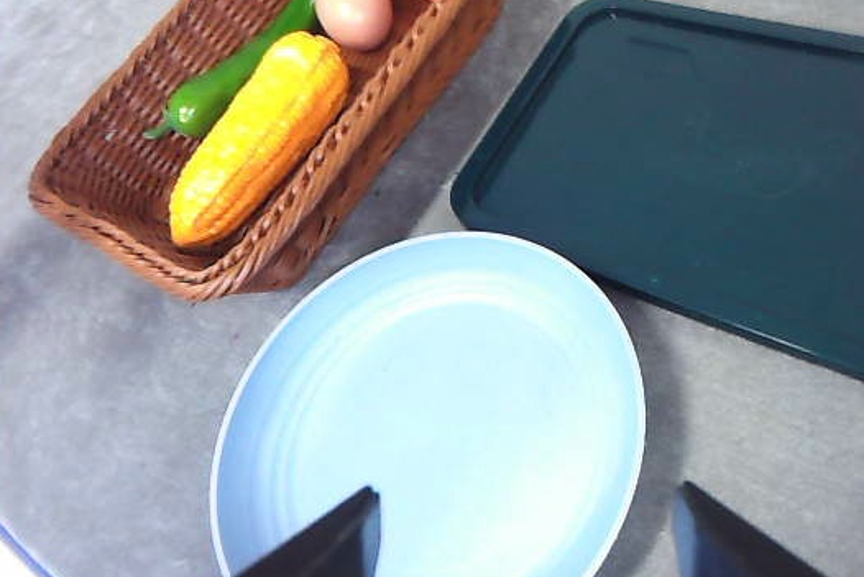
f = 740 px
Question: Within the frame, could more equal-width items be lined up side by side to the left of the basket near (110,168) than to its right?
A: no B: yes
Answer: A

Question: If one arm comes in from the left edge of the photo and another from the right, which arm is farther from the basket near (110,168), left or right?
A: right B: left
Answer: A

